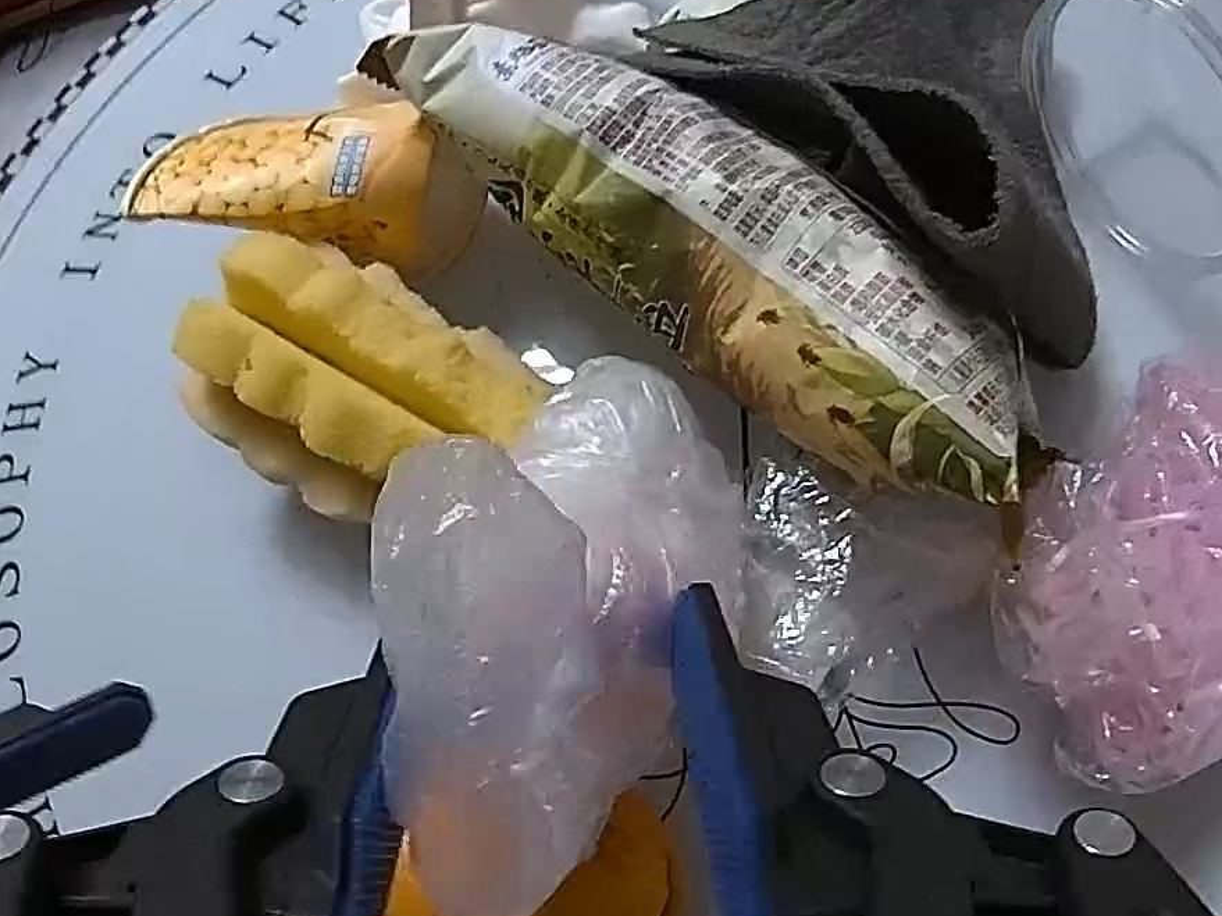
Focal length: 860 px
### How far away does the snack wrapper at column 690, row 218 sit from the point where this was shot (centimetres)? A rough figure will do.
15 cm

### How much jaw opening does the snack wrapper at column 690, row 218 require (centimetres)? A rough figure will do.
4 cm

